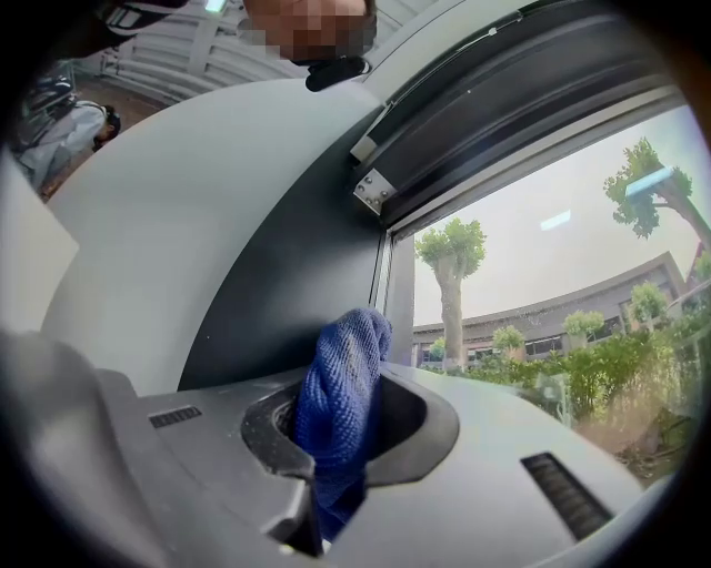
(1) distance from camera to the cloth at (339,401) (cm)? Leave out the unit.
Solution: 6.2
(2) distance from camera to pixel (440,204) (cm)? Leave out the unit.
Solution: 16.0
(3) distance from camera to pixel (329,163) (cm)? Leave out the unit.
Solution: 18.4
